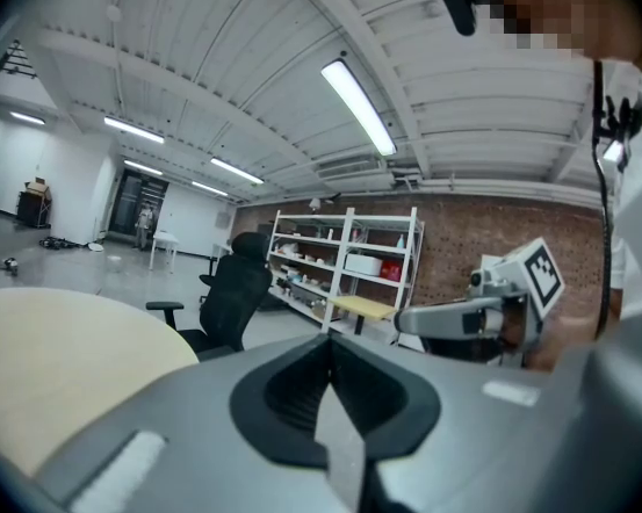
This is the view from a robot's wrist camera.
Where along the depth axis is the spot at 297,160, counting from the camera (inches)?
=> 105.5
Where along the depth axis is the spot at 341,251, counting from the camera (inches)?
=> 100.0
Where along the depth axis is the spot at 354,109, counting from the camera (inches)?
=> 47.1
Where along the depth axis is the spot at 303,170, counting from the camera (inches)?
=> 130.8
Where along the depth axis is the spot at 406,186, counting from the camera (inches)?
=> 97.5
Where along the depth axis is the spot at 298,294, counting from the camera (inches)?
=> 136.5
